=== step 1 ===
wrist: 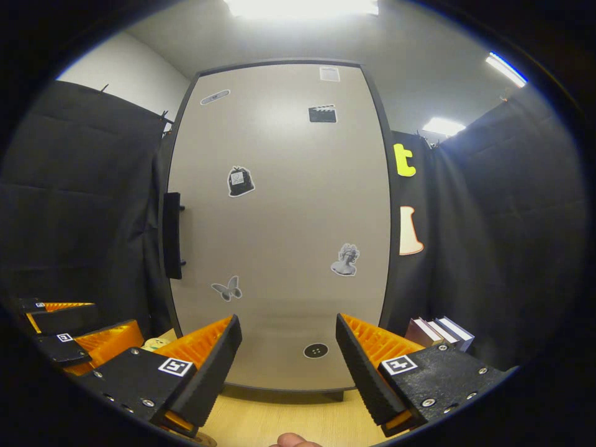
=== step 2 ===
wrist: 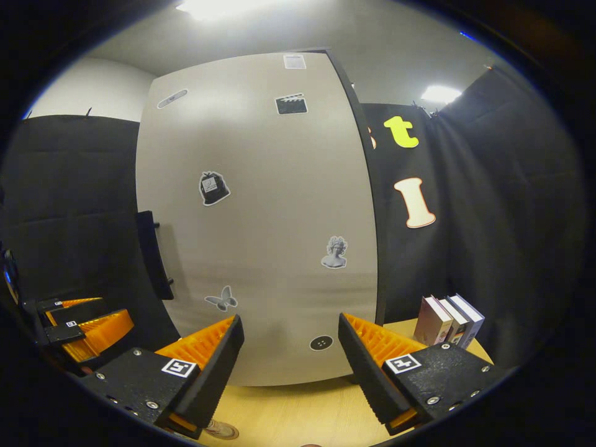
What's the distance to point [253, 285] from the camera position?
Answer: It's about 289 mm away.
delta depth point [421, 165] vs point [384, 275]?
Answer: Depth difference is 634 mm.
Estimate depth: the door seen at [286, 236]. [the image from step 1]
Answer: Looks like 285 mm.
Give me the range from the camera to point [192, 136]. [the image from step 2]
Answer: The depth is 261 mm.
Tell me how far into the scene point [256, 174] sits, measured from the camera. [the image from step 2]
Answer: I'd say 272 mm.
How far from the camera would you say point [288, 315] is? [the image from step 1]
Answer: It's about 283 mm away.
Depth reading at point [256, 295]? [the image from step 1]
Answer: I'd say 286 mm.
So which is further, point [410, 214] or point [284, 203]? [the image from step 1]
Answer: Point [410, 214] sits farther back.
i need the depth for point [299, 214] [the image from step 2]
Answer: Point [299, 214] sits about 280 mm away.
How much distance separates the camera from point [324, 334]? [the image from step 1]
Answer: Roughly 281 mm from the viewpoint.
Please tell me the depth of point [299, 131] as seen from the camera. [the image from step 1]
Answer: 287 mm from the camera.
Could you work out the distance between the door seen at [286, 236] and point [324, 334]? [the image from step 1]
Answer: I get 198 mm.
